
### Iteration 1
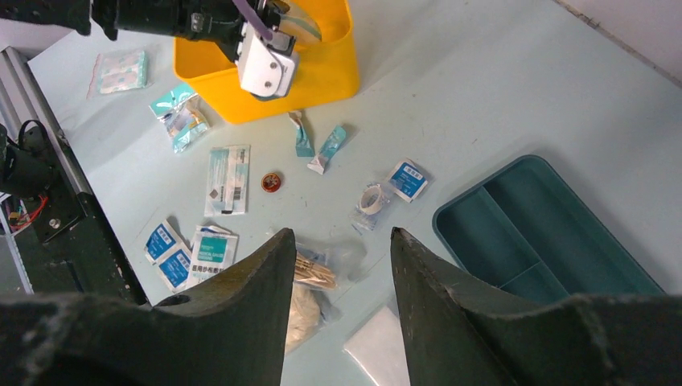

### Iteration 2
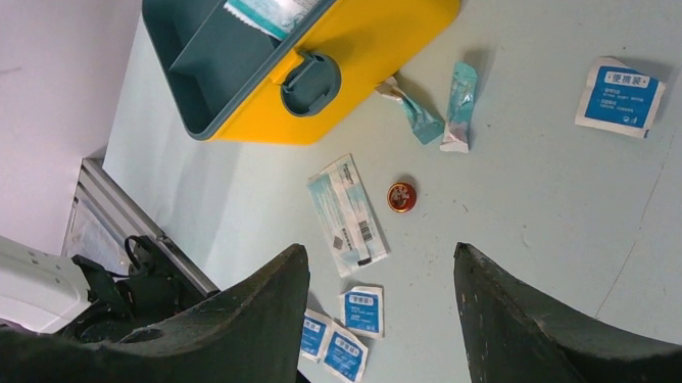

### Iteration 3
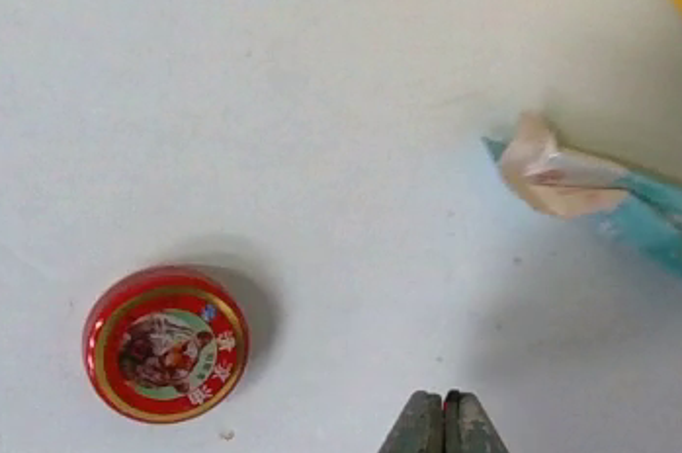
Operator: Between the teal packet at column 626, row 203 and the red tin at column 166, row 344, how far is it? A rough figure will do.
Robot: 90 millimetres
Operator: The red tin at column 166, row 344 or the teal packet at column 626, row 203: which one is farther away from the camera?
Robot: The teal packet
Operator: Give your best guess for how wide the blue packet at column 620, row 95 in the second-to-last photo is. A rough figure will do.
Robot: 48 millimetres
